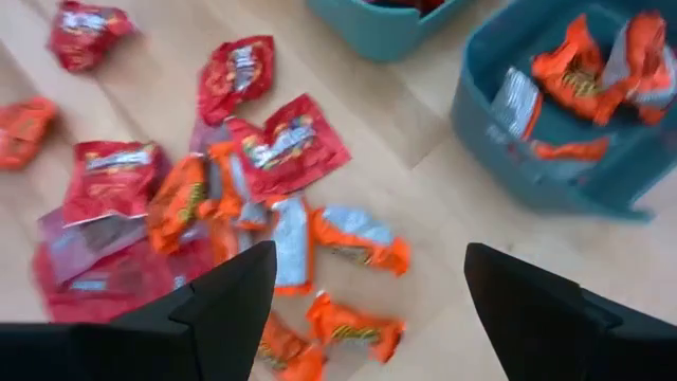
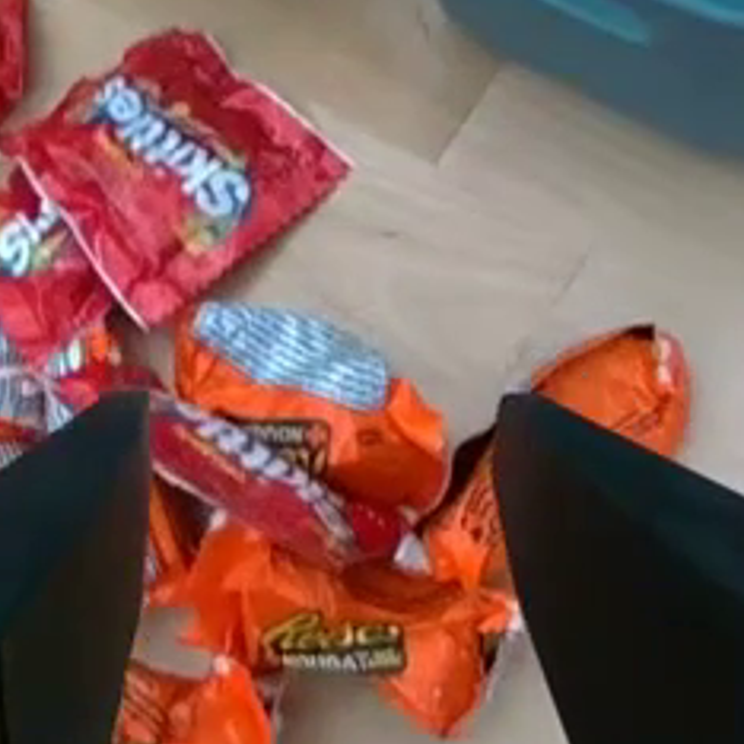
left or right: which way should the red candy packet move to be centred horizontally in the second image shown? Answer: right
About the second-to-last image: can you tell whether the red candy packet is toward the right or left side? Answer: left
